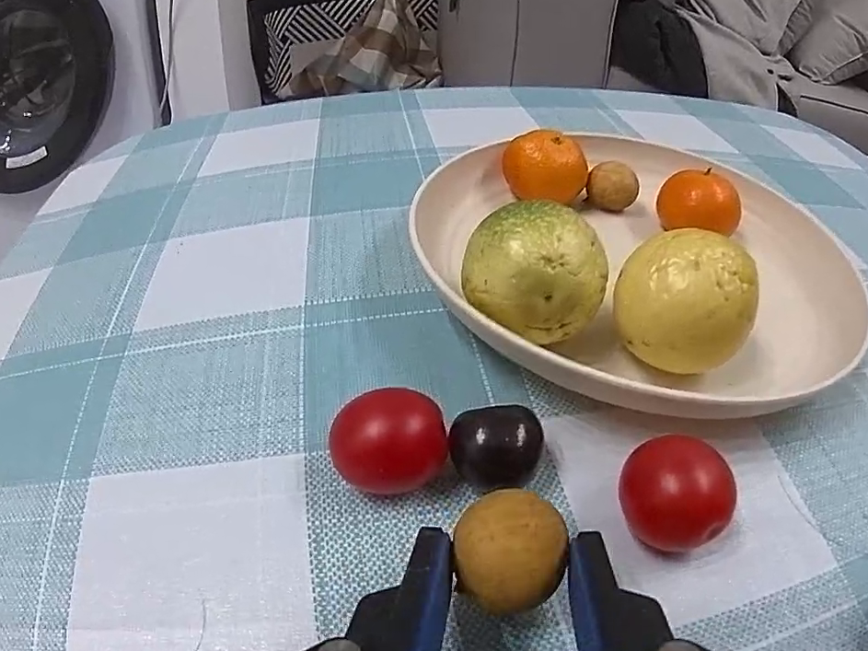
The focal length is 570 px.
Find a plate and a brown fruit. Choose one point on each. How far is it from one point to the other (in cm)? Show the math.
Plate: pixel (813, 327), depth ≈ 21.9 cm
Brown fruit: pixel (512, 535), depth ≈ 11.5 cm
Difference in the image plane ≈ 14.4 cm
Depth difference = 21.9 − 11.5 = 10.4 cm
Total distance = √(difference in the image plane² + depth difference²) = √(14.4² + 10.4²) = 17.8 cm
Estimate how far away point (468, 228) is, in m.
0.242
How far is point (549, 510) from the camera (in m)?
0.124
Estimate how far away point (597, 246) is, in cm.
17.5
